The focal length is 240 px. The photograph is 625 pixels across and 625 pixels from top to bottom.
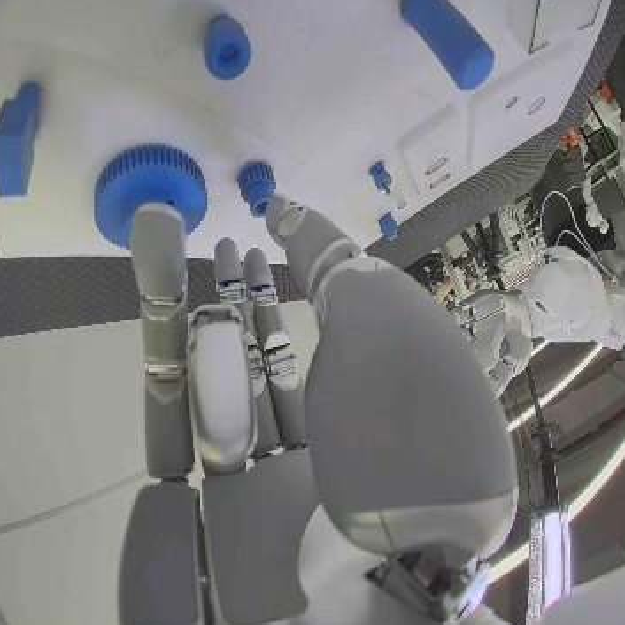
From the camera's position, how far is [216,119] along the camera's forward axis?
0.09 metres

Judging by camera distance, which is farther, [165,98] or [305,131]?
[305,131]

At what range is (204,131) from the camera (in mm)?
96

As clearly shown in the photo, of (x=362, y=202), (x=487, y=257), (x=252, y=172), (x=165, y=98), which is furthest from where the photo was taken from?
(x=487, y=257)

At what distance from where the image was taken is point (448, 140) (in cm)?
16.7

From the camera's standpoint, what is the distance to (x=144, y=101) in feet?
0.22

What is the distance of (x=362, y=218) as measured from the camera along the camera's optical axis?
0.27 m

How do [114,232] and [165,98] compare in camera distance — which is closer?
[165,98]

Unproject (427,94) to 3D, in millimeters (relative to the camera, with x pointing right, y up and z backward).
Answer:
(76, 118, -124)

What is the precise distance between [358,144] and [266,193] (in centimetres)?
7.5

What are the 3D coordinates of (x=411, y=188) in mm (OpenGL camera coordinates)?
(111, 112, -242)

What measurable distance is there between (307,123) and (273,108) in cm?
2.3

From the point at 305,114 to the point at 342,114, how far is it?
0.074 ft

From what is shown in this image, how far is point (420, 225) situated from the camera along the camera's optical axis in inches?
15.27

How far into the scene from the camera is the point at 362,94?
0.10m

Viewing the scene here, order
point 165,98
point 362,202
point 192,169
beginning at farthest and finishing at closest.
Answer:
point 362,202
point 192,169
point 165,98

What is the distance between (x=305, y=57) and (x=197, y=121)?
53 mm

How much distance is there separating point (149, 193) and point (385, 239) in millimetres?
349

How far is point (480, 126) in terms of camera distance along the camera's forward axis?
157 mm

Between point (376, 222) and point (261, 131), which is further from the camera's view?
point (376, 222)

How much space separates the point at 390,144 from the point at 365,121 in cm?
4.0

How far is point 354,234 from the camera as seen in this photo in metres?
0.30

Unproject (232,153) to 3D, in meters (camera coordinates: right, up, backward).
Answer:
(-0.044, 0.070, -0.117)
